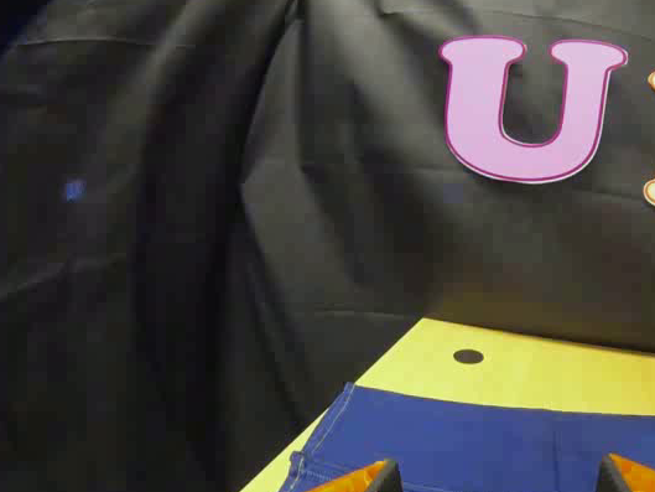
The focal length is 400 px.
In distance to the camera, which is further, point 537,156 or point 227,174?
point 227,174

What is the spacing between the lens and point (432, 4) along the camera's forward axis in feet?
1.996

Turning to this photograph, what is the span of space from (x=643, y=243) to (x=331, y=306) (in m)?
0.559

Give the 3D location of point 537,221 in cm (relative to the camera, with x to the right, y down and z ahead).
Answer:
(31.5, -5.0, 54.0)

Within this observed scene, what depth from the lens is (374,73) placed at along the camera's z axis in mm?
664

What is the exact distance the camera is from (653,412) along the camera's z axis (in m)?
0.313

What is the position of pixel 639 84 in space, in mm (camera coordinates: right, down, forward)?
(444, -323, 439)

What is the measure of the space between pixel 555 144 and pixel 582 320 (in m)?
0.327

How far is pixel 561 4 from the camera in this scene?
0.494 metres

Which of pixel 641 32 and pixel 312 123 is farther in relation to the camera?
pixel 312 123

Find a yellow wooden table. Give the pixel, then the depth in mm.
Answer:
[603,373], 427 mm

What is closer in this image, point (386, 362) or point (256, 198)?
point (386, 362)

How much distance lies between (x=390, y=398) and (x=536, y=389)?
0.623ft

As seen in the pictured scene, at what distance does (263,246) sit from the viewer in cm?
80.0

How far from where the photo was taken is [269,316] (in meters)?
0.809

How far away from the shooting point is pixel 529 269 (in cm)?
55.4

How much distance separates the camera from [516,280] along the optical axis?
0.566 meters

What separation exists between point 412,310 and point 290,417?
0.423m
